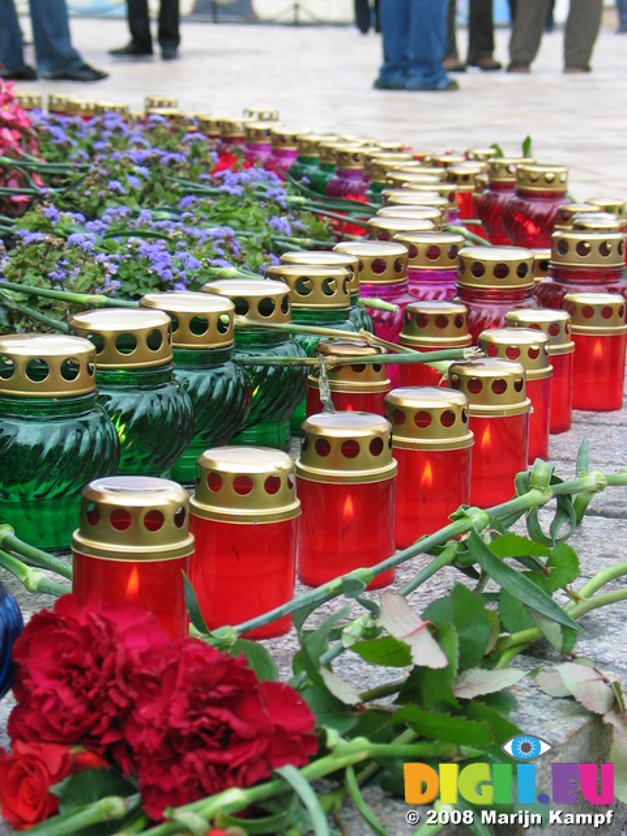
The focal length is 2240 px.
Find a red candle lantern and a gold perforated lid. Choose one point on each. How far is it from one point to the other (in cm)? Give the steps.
Red candle lantern: at (244, 536), depth ≈ 134.0 cm
Gold perforated lid: at (133, 520), depth ≈ 127.3 cm
Gap in the image plane ≈ 6.2 cm
Depth gap = 134.0 − 127.3 = 6.7 cm
Straight-line distance = √(gap in the image plane² + depth gap²) = √(6.2² + 6.7²) = 9.1 cm
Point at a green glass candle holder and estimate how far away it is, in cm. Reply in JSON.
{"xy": [204, 371], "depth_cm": 157.1}
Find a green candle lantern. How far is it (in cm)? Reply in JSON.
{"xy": [139, 387], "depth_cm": 150.0}
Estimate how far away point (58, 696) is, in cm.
113.2
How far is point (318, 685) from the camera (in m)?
1.20
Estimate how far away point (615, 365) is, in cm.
196.3
